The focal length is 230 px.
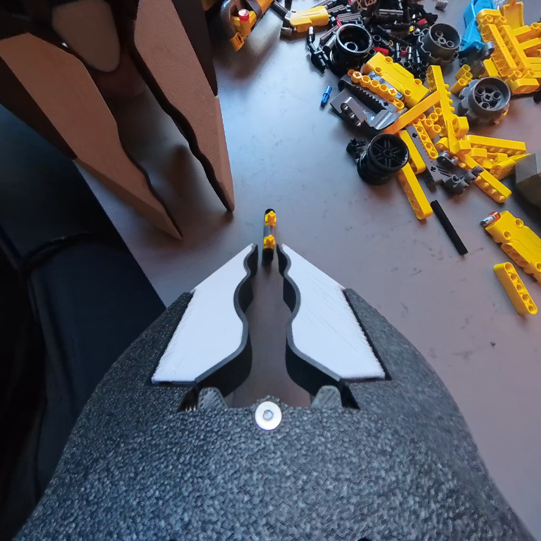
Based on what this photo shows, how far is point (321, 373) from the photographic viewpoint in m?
0.066

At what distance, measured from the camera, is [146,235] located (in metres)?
0.155

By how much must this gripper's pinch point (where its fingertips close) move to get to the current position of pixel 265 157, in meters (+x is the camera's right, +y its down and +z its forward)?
(-0.003, -0.074, 0.024)

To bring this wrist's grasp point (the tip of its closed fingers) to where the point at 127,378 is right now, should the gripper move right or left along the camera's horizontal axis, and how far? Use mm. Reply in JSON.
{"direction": "left", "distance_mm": 39}

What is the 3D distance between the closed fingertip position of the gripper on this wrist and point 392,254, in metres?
0.093

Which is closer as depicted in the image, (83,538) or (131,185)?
(83,538)

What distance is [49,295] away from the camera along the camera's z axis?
217 mm

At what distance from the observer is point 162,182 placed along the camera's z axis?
0.164 m

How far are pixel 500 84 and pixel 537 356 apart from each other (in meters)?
0.220

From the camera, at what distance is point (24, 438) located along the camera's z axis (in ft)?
0.614

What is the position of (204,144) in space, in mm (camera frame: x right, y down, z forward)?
(-37, -71, 128)

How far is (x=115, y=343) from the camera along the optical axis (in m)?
0.215

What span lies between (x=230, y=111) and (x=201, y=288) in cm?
16.0

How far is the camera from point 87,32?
0.104 metres

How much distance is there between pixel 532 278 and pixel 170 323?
0.258 metres

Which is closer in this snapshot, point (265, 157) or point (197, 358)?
point (197, 358)

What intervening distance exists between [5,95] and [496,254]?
0.985 feet

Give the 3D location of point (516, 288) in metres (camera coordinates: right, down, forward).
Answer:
(0.178, 0.013, 0.164)

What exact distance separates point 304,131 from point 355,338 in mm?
175

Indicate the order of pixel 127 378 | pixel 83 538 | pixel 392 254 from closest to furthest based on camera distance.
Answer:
pixel 83 538 → pixel 127 378 → pixel 392 254

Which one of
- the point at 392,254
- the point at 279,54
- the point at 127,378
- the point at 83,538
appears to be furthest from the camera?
the point at 279,54

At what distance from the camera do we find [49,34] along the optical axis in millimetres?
96

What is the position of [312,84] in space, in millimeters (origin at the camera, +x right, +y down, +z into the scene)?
(37, -160, 195)

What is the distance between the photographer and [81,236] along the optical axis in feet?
0.800

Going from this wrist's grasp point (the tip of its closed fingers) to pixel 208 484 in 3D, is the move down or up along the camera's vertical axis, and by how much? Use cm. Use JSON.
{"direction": "down", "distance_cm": 5.3}

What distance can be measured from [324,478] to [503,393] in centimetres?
19.3

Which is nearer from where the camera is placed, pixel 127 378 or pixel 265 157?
pixel 127 378
